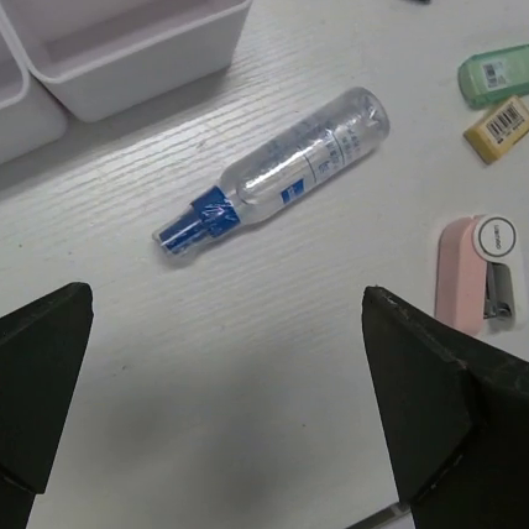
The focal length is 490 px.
Query: How long is the blue cap at <214, 211>, as best you can tell? Answer in a sentence.
Result: The estimated length of the blue cap at <214, 211> is 41 millimetres.
Query: Any idea how wide the blue cap at <214, 211> is? Answer in a sentence.
Result: Measured across, the blue cap at <214, 211> comes to 19 millimetres.
